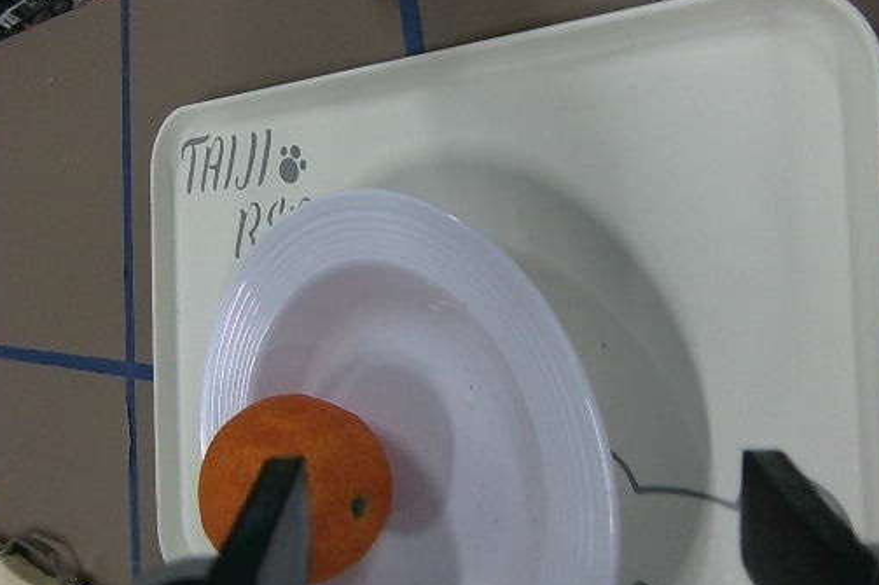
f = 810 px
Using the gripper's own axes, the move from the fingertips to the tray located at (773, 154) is 8.8 cm to the right, 5.7 cm up and 10.6 cm forward.
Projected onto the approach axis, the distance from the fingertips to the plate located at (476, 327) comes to 15.7 cm.
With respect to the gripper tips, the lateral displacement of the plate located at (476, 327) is 0.6 cm to the left.
